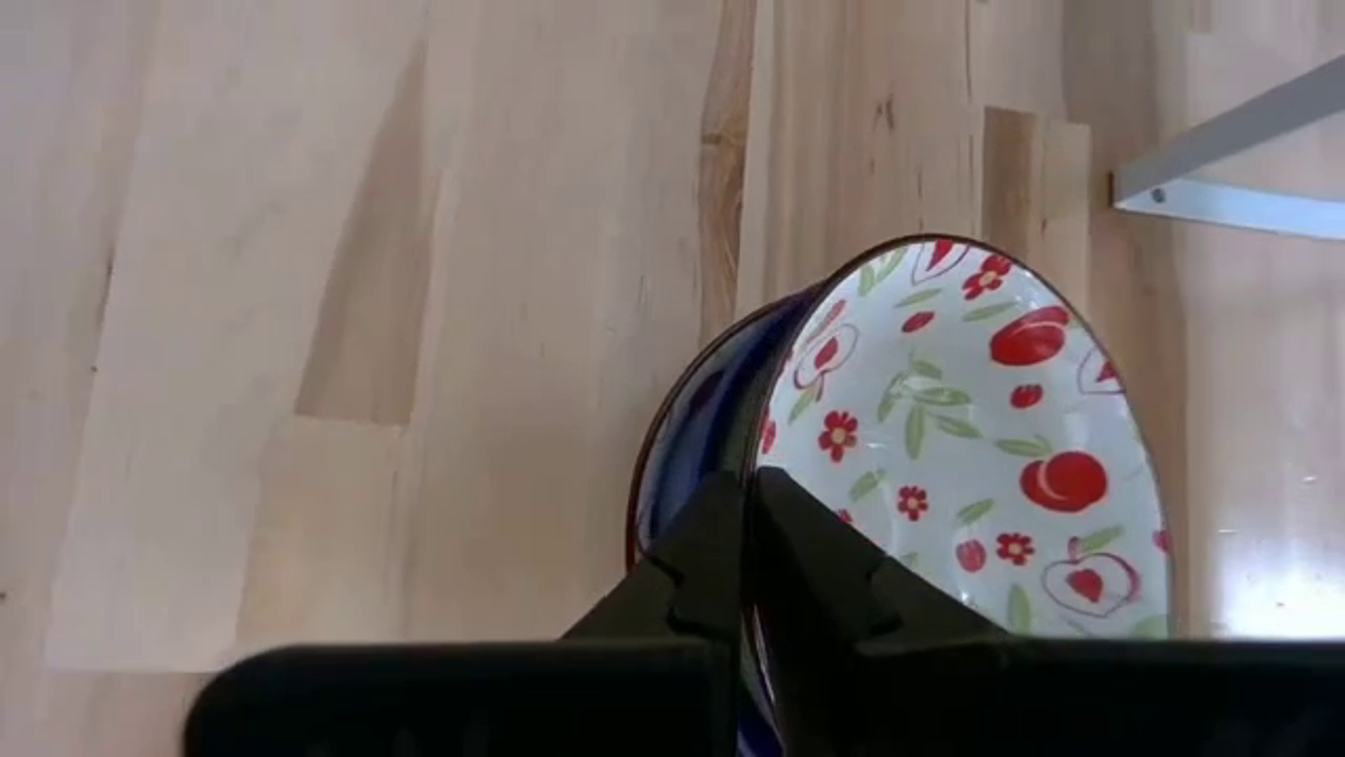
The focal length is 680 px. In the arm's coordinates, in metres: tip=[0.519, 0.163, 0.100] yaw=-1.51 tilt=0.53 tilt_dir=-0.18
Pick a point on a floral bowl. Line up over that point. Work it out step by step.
Floral bowl: pixel (978, 455)
Where the gripper would land: (670, 491)
Error right in the picture ≈ 0.064 m
Error up in the picture ≈ 0.009 m
Picture right, in the arm's axes = (cos(yaw), sin(yaw)) = (cos(-1.51), sin(-1.51)) = (0.061, -0.998)
Picture up, in the arm's axes = (-sin(yaw), cos(yaw)) = (0.998, 0.061)
Move = error right × picture right + error up × picture up = 0.064 × (0.061, -0.998) + 0.009 × (0.998, 0.061) = (0.013, -0.063) m
New position = tip + move = (0.519, 0.163) + (0.013, -0.063) = (0.532, 0.100) m
Length of the move = √(0.013² + (-0.063)²) = 0.064 m
Already lined up (within 0.02 m)? 0.064 ≥ 0.02, so no
